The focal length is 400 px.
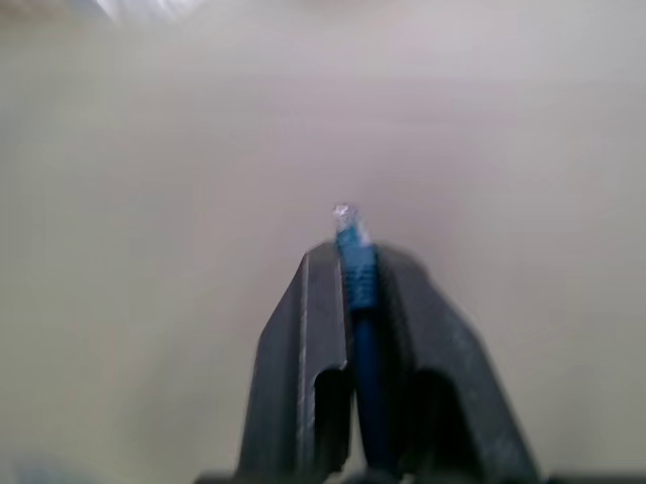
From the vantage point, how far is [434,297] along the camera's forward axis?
2.72 inches

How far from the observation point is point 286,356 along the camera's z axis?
6.2cm

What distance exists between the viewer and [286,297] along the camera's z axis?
0.239ft

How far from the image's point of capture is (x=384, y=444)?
0.219 ft

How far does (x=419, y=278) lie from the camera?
73mm

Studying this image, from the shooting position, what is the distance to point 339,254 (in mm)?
84

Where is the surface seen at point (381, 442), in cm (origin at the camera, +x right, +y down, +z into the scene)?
(1.1, 3.4, 6.7)

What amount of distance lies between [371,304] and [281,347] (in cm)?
2.2

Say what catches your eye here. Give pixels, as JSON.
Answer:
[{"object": "blue Ethernet cable", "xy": [355, 265]}]

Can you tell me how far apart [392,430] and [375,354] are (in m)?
0.013

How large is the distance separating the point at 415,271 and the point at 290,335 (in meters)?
0.027

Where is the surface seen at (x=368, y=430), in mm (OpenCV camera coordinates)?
(9, 32, 67)

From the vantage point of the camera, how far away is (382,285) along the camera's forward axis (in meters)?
0.077

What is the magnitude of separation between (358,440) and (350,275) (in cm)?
3.1

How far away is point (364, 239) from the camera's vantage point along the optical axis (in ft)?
0.294
